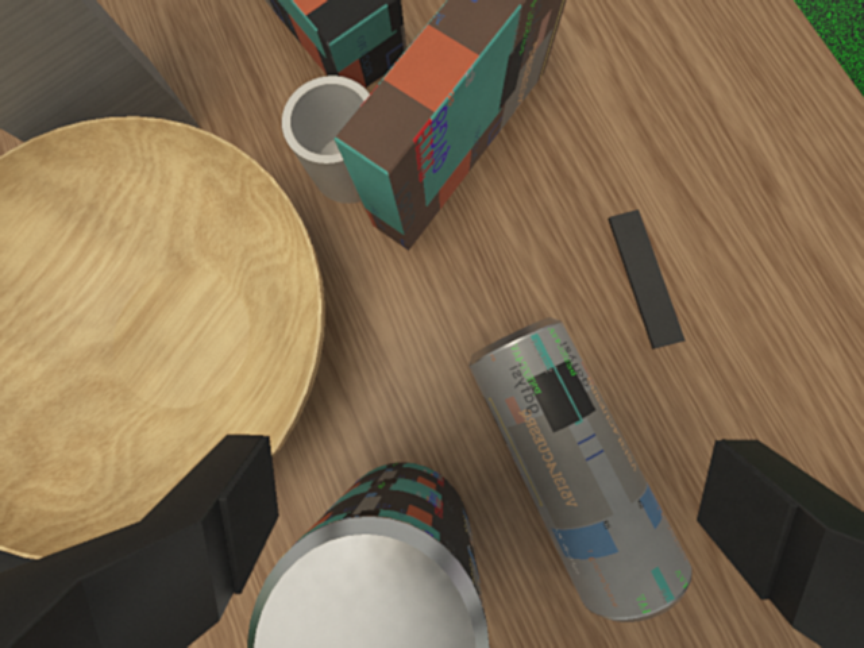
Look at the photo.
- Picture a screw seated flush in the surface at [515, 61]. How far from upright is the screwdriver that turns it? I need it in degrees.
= 90
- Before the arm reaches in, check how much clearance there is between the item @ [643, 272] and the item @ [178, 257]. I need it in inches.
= 6.8
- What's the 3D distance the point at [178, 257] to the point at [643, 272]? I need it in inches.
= 11.0
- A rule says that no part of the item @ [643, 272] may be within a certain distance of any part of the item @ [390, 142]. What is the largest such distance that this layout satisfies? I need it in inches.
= 3.4
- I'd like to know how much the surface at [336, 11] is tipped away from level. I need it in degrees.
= 0
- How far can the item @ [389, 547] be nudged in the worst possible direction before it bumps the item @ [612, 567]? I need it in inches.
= 1.3
